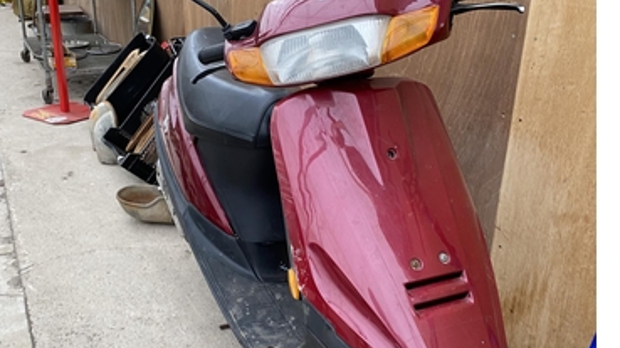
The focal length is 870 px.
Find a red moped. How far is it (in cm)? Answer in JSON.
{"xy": [350, 202], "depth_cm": 152.0}
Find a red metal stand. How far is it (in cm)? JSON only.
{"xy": [61, 74], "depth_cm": 418.8}
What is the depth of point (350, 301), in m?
1.482
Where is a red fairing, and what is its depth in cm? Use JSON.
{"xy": [392, 239], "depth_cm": 147.4}
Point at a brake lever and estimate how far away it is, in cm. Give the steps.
Pixel: (486, 7)
Opposite edges: (452, 7), (523, 5)
Span in pixels = sqrt((523 - 452)^2 + (7 - 5)^2) = 71 px
Real span: about 12.7 cm
Distance from the camera = focal length * real span / span in pixels = 870 * 12.7 / 71 = 155.6 cm
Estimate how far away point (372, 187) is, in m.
1.520
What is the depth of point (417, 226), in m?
1.490
